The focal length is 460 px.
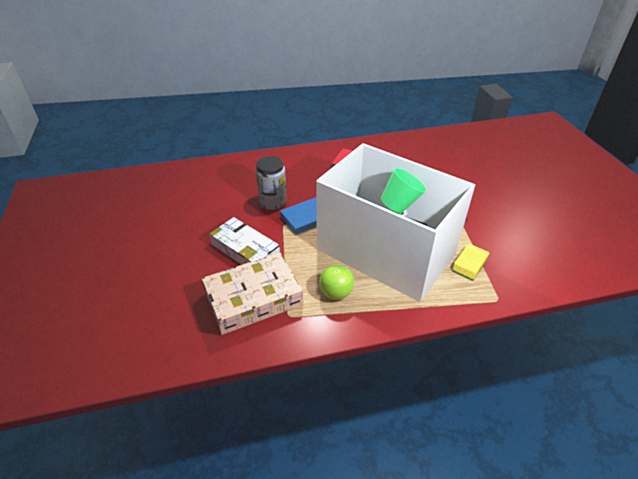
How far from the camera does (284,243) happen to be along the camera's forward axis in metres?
1.219

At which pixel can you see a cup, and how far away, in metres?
(402, 191), 1.052 metres

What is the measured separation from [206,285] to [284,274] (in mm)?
178

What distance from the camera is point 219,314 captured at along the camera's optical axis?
981 millimetres

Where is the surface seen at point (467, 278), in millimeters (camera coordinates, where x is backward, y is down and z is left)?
(-1121, 95, -364)

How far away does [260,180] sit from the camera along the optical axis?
125.7cm

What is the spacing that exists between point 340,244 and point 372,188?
20.2 cm

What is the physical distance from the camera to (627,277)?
3.705 feet

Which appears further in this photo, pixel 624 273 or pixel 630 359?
pixel 630 359

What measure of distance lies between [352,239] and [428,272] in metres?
0.193

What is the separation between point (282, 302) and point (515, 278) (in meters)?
0.577

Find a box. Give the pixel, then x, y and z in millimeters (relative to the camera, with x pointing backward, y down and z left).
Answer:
[301,215], at (-1269, -65, 50)

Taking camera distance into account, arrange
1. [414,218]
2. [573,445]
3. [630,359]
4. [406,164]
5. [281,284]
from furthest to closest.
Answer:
[630,359] > [573,445] > [414,218] > [406,164] > [281,284]

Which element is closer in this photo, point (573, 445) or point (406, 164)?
point (406, 164)

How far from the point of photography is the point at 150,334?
3.312ft

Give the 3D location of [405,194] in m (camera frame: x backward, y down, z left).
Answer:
(-1.053, -0.104, -0.199)

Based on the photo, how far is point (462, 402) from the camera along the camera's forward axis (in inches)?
61.95

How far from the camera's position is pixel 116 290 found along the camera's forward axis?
1.101 m

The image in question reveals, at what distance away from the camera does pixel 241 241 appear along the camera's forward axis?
46.03 inches

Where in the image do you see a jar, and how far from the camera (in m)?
[271, 182], 1.252 m

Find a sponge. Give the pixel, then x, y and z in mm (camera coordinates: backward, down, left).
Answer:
[470, 262], at (-1121, 56, -372)
